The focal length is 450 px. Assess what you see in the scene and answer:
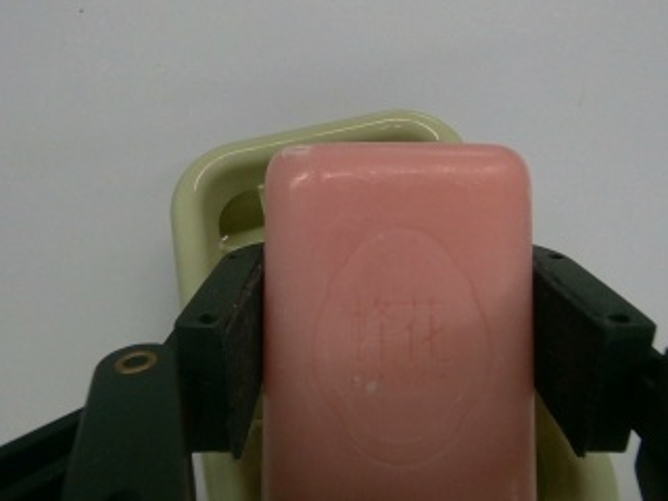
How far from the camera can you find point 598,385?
6.6cm

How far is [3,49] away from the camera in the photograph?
0.188m

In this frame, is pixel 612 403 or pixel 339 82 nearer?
pixel 612 403

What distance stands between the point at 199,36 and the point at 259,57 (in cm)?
2.9

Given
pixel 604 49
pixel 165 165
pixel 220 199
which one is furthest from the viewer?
pixel 604 49

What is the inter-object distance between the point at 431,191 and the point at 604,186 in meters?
0.117

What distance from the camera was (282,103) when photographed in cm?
17.6

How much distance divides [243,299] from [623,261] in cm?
13.2

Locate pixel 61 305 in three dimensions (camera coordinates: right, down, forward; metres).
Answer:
(-0.085, 0.017, 0.143)

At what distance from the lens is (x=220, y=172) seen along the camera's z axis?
0.126 m

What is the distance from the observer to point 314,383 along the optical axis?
7.3 centimetres

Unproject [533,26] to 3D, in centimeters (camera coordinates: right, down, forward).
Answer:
(8.5, -9.6, 19.1)

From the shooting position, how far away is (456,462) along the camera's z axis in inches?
2.81

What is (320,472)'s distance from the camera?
7.2 cm

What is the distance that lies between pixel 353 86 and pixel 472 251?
123 millimetres

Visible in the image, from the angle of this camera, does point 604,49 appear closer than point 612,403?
No

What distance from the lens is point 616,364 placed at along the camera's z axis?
6.5 cm
